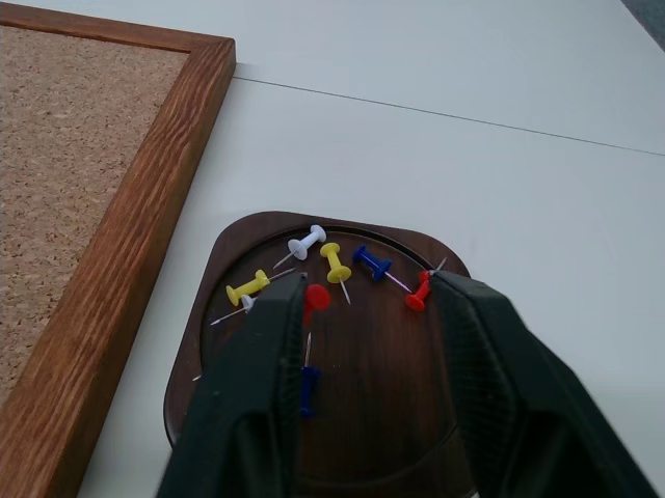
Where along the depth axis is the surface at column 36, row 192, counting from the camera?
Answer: Roughly 146 millimetres.
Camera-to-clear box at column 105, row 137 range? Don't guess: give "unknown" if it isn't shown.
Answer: unknown
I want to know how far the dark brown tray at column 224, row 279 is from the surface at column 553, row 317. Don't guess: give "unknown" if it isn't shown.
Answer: Roughly 126 millimetres.
